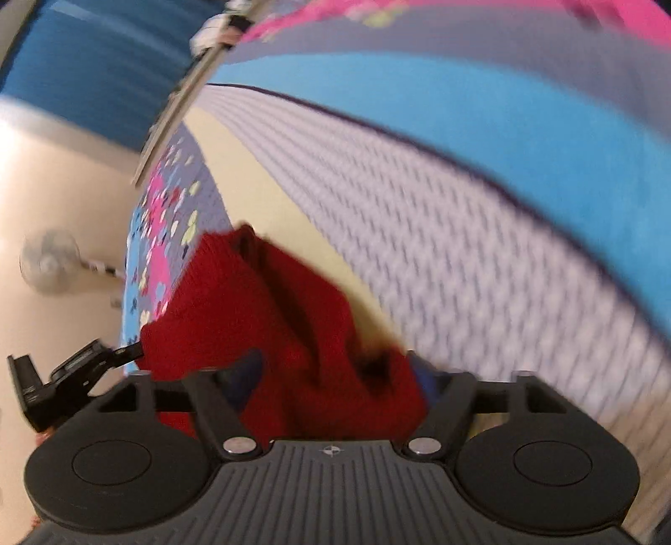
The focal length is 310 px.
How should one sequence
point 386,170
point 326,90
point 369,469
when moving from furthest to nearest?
point 326,90 > point 386,170 > point 369,469

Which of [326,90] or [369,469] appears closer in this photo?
[369,469]

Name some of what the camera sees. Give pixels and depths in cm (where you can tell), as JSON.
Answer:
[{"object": "blanket", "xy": [461, 252], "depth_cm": 19.6}, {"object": "white fan", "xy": [48, 262]}]

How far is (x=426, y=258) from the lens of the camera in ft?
0.70

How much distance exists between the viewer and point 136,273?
0.90 metres

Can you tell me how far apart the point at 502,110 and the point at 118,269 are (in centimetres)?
222.0

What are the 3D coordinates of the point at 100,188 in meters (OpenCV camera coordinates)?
(-1.452, -0.590, 1.512)

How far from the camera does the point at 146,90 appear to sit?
68.56 inches

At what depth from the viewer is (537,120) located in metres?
0.17

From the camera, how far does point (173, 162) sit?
99.7cm

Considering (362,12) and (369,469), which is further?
(362,12)

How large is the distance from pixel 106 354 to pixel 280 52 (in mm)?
734

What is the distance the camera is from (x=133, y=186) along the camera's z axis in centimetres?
164.4

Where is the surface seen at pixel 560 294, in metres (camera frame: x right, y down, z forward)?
(0.130, 0.007, 0.145)

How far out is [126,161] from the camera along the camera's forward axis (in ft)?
5.72

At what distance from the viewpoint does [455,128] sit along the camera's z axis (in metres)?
0.22

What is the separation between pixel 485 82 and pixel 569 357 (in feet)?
0.76

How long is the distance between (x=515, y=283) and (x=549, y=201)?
6.0 cm
